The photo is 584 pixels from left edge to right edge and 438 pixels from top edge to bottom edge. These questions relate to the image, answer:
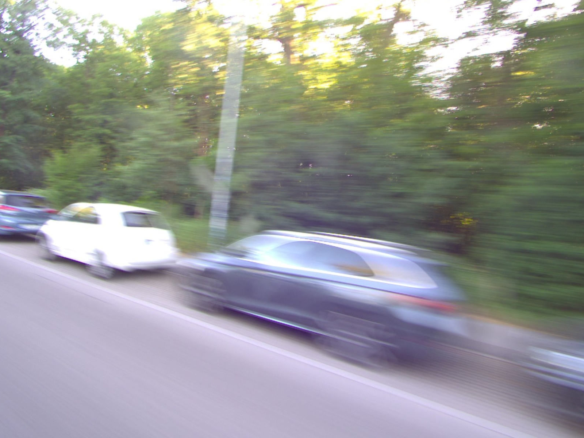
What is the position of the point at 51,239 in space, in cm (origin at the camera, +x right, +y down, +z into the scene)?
(-563, 47, 842)

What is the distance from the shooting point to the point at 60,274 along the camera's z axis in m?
7.47

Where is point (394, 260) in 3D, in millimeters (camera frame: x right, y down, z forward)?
(1248, 479, 4370)

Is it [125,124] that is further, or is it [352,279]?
[125,124]

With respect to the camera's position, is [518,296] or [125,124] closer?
[518,296]

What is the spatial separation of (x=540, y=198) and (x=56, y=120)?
31.8 m

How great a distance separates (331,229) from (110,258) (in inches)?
202

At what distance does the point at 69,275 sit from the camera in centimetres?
751

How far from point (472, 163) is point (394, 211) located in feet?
11.6

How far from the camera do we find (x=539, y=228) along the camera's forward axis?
7.98m

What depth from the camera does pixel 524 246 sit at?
7572 millimetres

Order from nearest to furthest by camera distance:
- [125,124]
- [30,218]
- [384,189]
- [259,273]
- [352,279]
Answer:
1. [352,279]
2. [259,273]
3. [384,189]
4. [30,218]
5. [125,124]

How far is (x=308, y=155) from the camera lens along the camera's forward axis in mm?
10768

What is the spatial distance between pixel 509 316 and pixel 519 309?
1.49 feet

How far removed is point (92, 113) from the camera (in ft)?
86.4

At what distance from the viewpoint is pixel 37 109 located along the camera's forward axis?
31.2m

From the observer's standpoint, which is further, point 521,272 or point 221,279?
point 521,272

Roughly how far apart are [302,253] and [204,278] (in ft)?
5.93

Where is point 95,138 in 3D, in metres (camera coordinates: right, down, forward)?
(-14.59, -5.71, 26.81)

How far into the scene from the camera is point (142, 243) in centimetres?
760

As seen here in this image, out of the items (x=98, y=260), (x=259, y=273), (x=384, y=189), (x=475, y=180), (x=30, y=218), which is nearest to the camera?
(x=259, y=273)

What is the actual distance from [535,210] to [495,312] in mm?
2359

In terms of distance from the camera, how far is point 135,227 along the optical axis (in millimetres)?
7651
